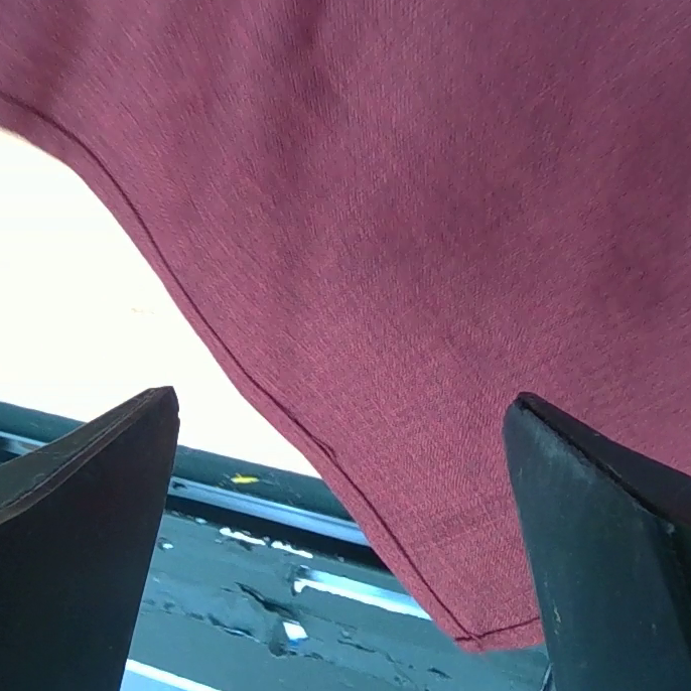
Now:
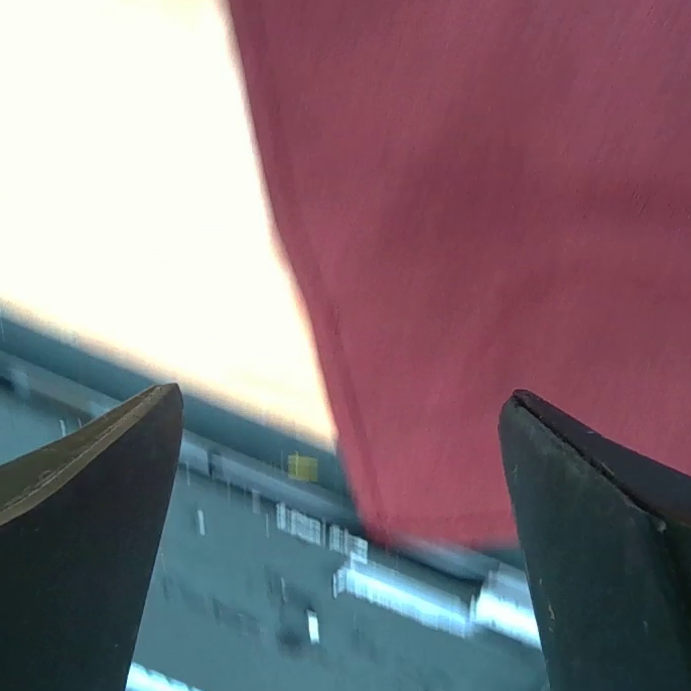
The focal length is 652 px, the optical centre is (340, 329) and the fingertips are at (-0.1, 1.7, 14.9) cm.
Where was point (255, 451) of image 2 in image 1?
[207, 480]
